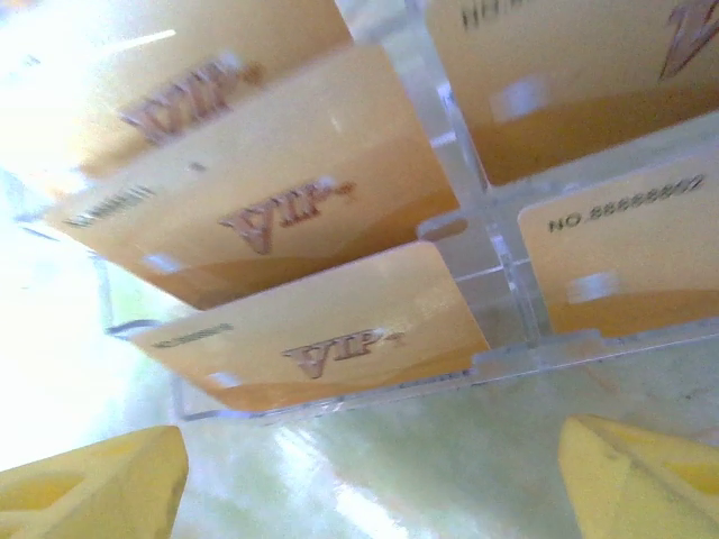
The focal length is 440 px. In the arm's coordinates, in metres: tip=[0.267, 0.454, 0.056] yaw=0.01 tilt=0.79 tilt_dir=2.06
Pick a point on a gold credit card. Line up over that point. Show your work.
Gold credit card: pixel (303, 348)
Going straight down, the gripper lands at: (427, 423)
Gap right in the image ~ -0.022 m
Gap up in the image ~ 0.021 m
Image right, in the arm's axes = (cos(yaw), sin(yaw)) = (cos(0.01), sin(0.01)) = (1.000, 0.010)
Image up, in the arm's axes = (-sin(yaw), cos(yaw)) = (-0.010, 1.000)
Move = gap right * image right + gap up * image up = -0.022 * (1.000, 0.010) + 0.021 * (-0.010, 1.000) = (-0.022, 0.021) m
New position = tip + move = (0.267, 0.454) + (-0.022, 0.021) = (0.245, 0.475) m
Distance to move = sqrt((-0.022)**2 + 0.021**2) = 0.030 m
Lined up to begin with (within 0.02 m)? 0.030 >= 0.02, so no
